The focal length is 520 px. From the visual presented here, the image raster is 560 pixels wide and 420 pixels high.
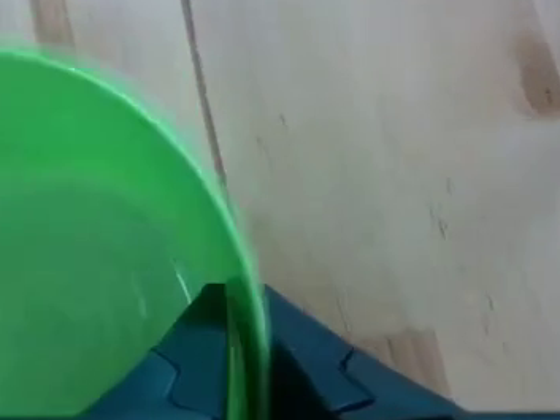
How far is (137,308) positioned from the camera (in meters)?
0.127

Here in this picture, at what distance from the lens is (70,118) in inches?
4.38

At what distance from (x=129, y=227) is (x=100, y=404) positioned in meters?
0.076

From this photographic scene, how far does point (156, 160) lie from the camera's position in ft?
0.369

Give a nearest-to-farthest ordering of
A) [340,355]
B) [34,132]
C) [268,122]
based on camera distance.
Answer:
[340,355], [34,132], [268,122]

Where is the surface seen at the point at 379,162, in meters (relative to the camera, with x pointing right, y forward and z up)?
(0.024, 0.135, 0.012)

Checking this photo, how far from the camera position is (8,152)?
0.121 m

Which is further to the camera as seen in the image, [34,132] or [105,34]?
[105,34]

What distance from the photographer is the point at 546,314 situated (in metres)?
0.129

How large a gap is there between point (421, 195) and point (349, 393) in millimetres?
78

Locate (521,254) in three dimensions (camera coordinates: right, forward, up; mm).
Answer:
(56, 131, -11)

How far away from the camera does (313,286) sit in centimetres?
12.9

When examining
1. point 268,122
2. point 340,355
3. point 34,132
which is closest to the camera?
point 340,355

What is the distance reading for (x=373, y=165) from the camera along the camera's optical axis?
0.442 feet

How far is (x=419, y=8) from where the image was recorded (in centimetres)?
14.2

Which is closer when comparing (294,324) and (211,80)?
(294,324)

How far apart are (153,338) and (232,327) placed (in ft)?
0.138

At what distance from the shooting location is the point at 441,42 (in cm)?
14.0

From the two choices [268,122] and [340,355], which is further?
[268,122]

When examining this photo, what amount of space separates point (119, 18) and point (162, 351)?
106 mm

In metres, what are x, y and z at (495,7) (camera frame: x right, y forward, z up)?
(0.054, 0.142, 0.051)

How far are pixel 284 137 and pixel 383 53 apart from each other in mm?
33

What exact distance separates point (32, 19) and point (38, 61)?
59 millimetres
